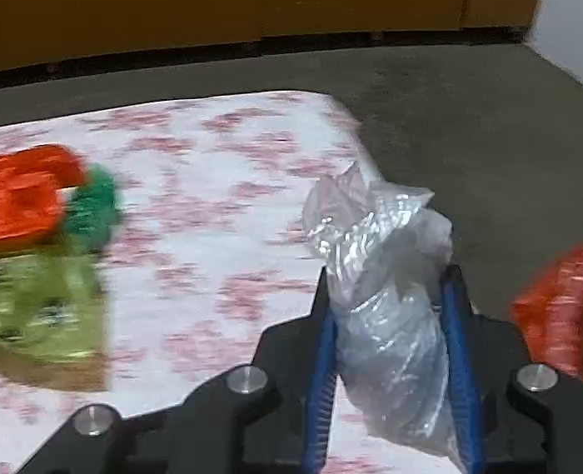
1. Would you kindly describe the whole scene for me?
A white surface with a blotchy pink pattern stands above a grey floor, with brown panels in the background. Shiny red and green items lie on the left, and something red and crinkled is partly visible at the right edge. A dark gripper with blue inner pads is in the foreground, with a bunched piece of clear plastic between its fingers.
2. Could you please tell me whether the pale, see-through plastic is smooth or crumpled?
The see-through plastic is crumpled.
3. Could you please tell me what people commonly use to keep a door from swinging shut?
A doorstop
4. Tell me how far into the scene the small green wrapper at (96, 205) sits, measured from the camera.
~32.6 cm.
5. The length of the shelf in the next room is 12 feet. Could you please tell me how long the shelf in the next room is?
The shelf in the next room is 12 feet long.
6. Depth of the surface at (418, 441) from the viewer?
~11.2 cm.
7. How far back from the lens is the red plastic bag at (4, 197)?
~27.8 cm.
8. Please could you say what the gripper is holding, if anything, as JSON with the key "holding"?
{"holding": "crumpled clear plastic bag"}
